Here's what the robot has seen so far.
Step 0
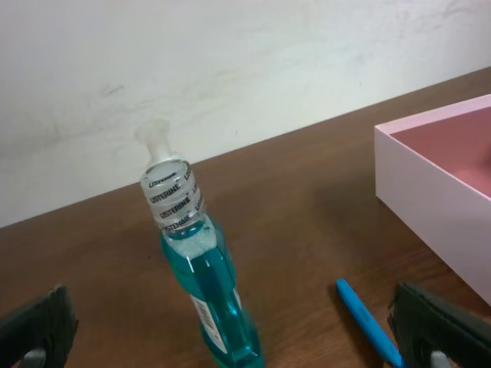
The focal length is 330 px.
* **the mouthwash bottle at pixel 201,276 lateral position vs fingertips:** left: 2.0cm
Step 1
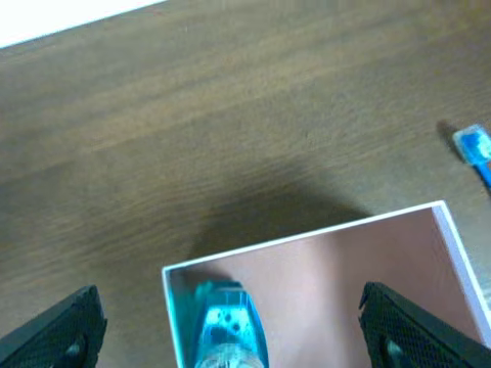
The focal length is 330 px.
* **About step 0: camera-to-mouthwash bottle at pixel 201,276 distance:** 19.1cm
